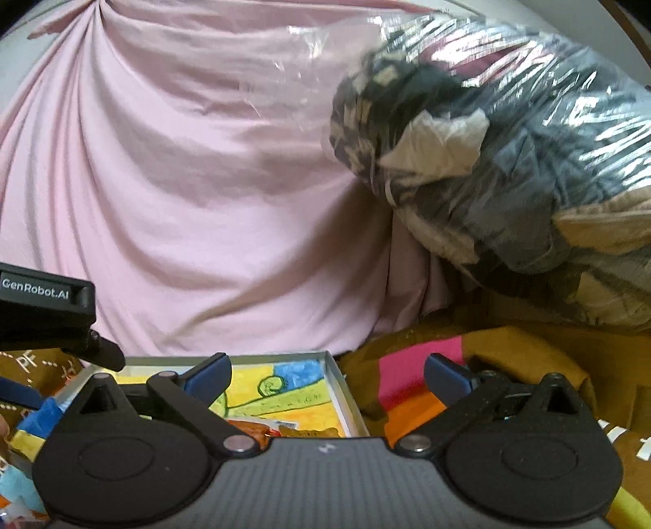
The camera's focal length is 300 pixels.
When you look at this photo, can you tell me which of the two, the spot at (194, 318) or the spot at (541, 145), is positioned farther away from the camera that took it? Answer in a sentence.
The spot at (194, 318) lies farther out.
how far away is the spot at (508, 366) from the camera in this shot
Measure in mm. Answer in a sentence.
The camera is 215 mm from the spot at (508, 366).
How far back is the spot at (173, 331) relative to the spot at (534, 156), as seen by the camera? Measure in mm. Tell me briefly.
Roughly 192 mm farther from the camera.
